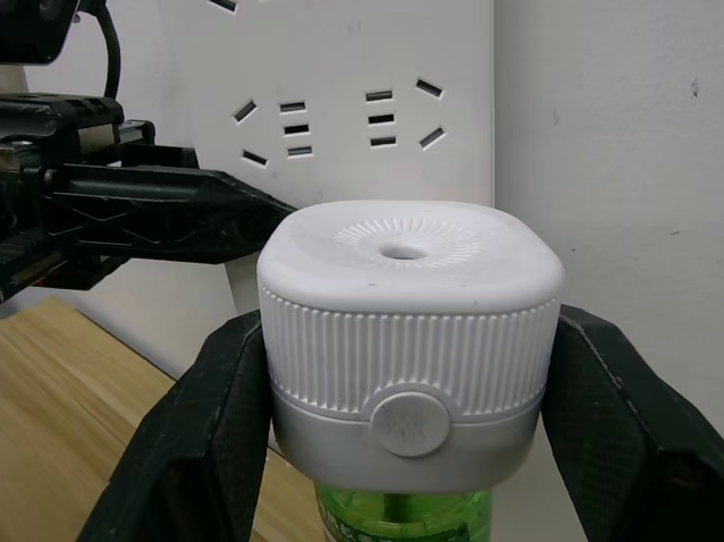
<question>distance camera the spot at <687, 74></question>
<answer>That's 4.5 in.</answer>
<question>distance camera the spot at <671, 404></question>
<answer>That's 2.4 in.</answer>
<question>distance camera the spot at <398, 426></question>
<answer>That's 2.7 in.</answer>
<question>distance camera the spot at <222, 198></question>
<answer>That's 4.7 in.</answer>
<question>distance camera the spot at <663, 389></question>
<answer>That's 2.5 in.</answer>
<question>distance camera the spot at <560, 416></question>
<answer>That's 3.2 in.</answer>
